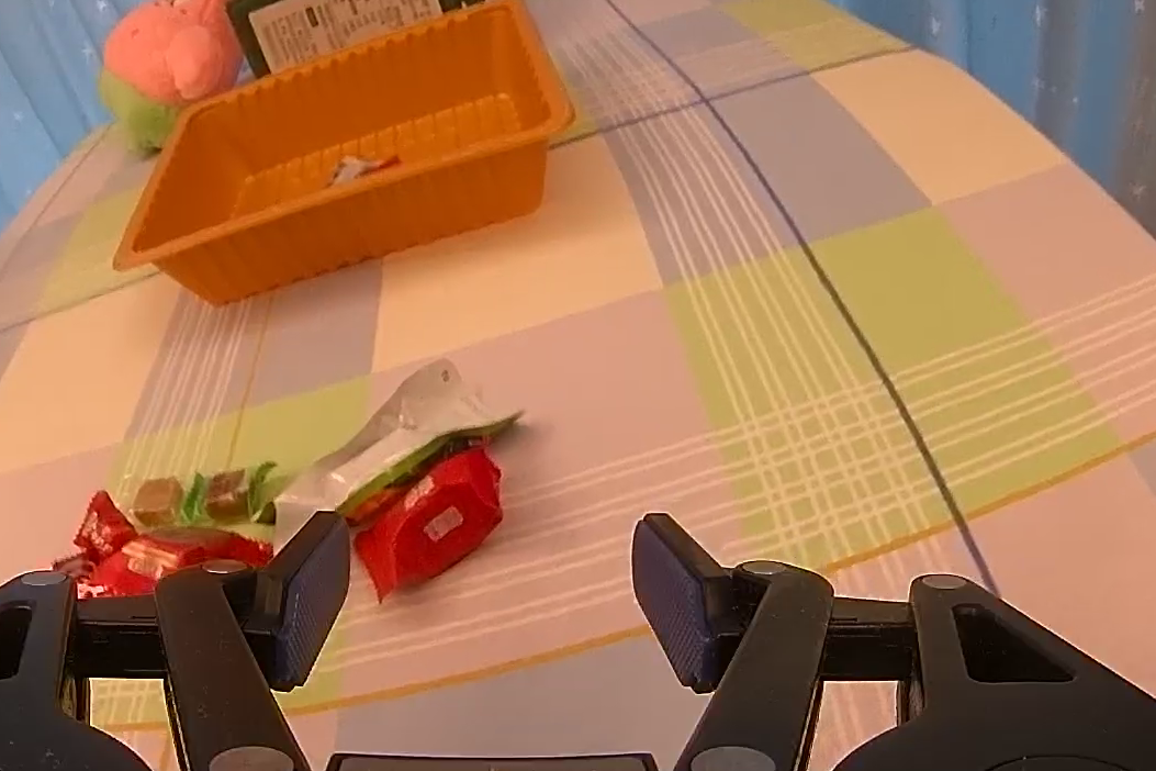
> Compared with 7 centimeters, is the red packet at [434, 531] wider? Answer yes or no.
No
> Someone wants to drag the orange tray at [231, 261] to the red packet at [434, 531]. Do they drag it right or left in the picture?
Right
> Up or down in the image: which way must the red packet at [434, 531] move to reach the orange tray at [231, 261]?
Up
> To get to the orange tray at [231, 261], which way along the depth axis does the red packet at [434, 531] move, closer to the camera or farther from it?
Farther
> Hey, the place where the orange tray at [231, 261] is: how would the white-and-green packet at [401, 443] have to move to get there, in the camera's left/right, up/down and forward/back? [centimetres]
Left by 11.4 centimeters / up by 8.5 centimeters / forward by 13.2 centimeters
